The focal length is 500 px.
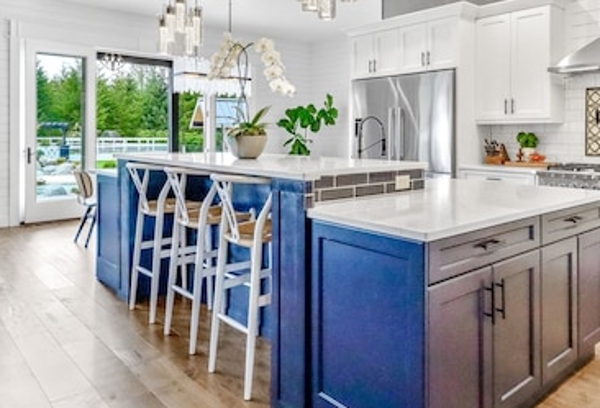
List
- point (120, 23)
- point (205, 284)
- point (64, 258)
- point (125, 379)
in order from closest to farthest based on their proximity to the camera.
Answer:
point (125, 379), point (205, 284), point (64, 258), point (120, 23)

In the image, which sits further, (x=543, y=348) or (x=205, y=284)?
(x=205, y=284)

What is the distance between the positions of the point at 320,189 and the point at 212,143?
6.17m

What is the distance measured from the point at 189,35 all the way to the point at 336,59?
513 cm

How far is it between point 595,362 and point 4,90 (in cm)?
684

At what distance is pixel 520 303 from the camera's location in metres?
2.03

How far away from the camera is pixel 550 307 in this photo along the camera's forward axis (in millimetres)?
2215

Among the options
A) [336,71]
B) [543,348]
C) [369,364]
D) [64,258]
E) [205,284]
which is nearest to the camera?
[369,364]

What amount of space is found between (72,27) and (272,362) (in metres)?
6.08

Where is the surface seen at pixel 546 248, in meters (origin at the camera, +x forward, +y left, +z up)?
(2.13, -1.09, -0.19)

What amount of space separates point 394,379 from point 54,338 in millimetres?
2260

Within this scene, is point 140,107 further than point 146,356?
Yes

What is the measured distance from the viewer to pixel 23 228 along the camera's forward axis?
6.60m

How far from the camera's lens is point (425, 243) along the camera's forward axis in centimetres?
159

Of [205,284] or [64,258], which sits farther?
[64,258]

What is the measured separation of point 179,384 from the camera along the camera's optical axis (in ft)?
8.54

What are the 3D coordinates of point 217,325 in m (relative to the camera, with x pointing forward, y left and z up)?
(2.72, 0.41, -0.61)

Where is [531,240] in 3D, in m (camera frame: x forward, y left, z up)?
(2.05, -0.98, -0.15)

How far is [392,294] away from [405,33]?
14.0ft

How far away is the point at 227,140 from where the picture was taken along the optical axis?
3.06 metres

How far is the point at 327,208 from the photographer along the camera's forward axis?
2.04m

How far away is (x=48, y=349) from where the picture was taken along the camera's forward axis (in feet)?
9.96

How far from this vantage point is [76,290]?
408cm
